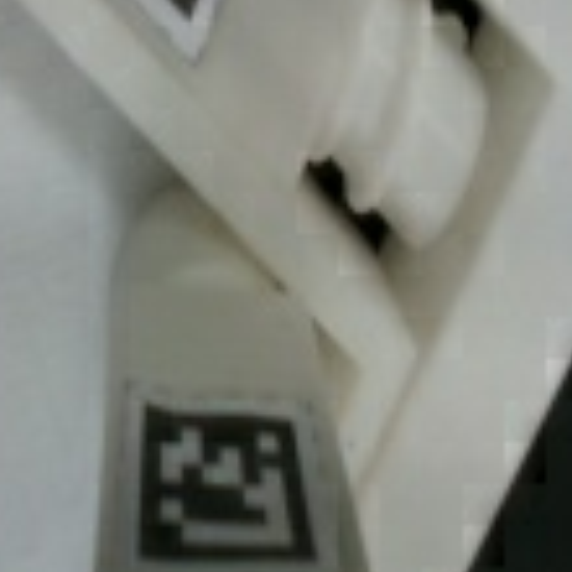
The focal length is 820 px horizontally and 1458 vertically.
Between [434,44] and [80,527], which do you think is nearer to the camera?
[434,44]

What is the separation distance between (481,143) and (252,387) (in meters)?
0.051

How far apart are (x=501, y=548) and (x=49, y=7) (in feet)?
0.382

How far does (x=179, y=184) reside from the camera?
0.146 meters

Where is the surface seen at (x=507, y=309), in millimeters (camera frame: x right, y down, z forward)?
(35, 2, 138)

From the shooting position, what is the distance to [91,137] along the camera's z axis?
14.3 centimetres

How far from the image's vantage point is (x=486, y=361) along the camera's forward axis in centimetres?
13.9

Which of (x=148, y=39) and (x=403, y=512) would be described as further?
(x=403, y=512)

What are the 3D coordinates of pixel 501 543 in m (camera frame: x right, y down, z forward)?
(0.045, 0.031, 0.181)

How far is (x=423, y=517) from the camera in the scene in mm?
144

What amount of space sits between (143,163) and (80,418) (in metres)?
0.031

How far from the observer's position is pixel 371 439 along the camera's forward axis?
0.455ft

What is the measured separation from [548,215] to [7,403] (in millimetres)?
96

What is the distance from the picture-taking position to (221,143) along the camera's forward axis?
4.85 inches

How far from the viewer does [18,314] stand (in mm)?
148

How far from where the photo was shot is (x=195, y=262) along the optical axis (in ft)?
0.425

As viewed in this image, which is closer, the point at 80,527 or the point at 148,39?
the point at 148,39

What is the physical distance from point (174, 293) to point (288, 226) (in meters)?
0.019

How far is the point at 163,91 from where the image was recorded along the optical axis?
0.393 feet

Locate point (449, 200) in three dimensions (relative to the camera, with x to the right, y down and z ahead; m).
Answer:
(0.026, -0.008, 0.138)

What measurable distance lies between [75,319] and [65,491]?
21 millimetres
